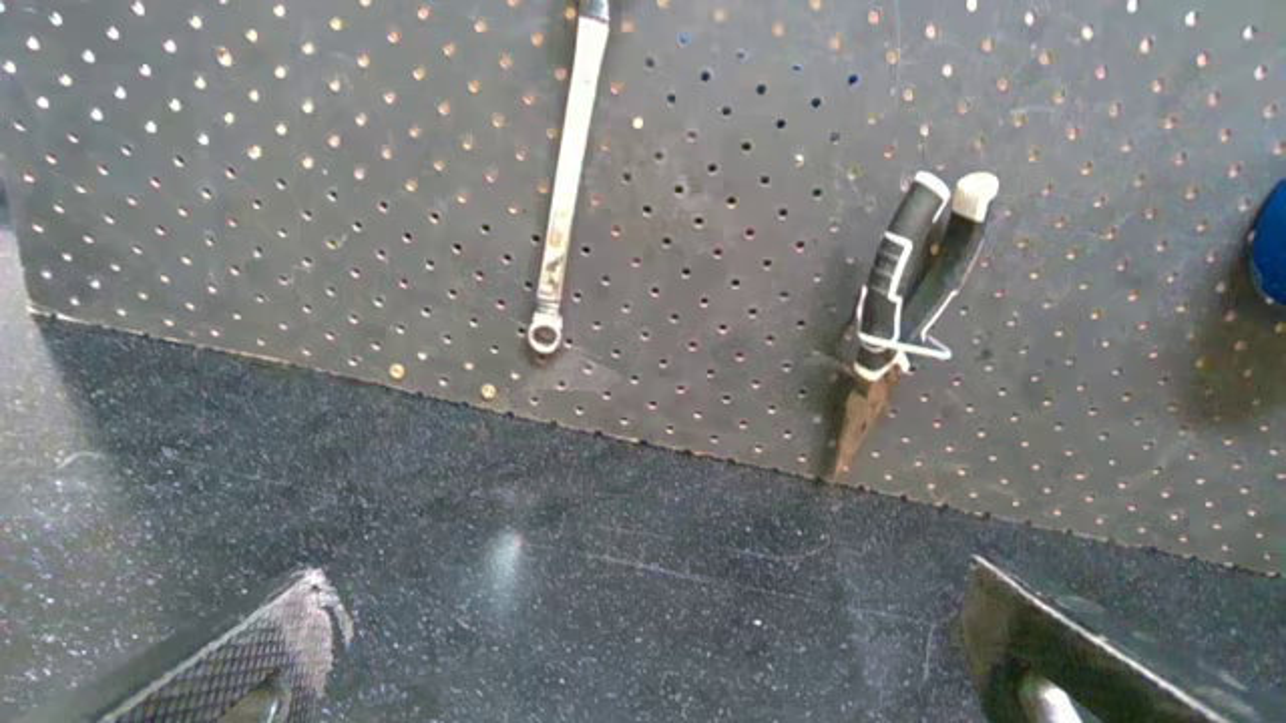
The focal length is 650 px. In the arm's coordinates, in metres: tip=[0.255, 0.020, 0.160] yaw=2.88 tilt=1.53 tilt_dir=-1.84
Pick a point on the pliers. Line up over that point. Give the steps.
Pliers: at (907, 302)
Spot straight below the gripper: below the picture
Offset right in the picture ≈ 0.130 m
Offset up in the picture ≈ 0.238 m
Picture right, in the arm's axes = (cos(yaw), sin(yaw)) = (cos(2.88), sin(2.88)) = (-0.966, 0.259)
Picture up, in the arm's axes = (-sin(yaw), cos(yaw)) = (-0.259, -0.966)
Move = offset right × picture right + offset up × picture up = 0.130 × (-0.966, 0.259) + 0.238 × (-0.259, -0.966) = (-0.187, -0.196) m
Goal = tip + move = (0.255, 0.020) + (-0.187, -0.196) = (0.068, -0.176) m
Distance to move = √((-0.187)² + (-0.196)²) = 0.271 m
Lined up to begin with (within 0.02 m)? 0.271 ≥ 0.02, so no
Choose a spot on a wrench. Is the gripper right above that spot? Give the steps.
Wrench: at (569, 181)
Spot straight below the gripper: below the picture
Offset right in the picture ≈ -0.044 m
Offset up in the picture ≈ 0.241 m
Picture right, in the arm's axes = (cos(yaw), sin(yaw)) = (cos(2.88), sin(2.88)) = (-0.966, 0.259)
Picture up, in the arm's axes = (-sin(yaw), cos(yaw)) = (-0.259, -0.966)
Move = offset right × picture right + offset up × picture up = -0.044 × (-0.966, 0.259) + 0.241 × (-0.259, -0.966) = (-0.020, -0.244) m
Goal = tip + move = (0.255, 0.020) + (-0.020, -0.244) = (0.235, -0.224) m
Distance to move = √((-0.020)² + (-0.244)²) = 0.245 m
Lined up (within 0.02 m)? 0.245 ≥ 0.02, so no
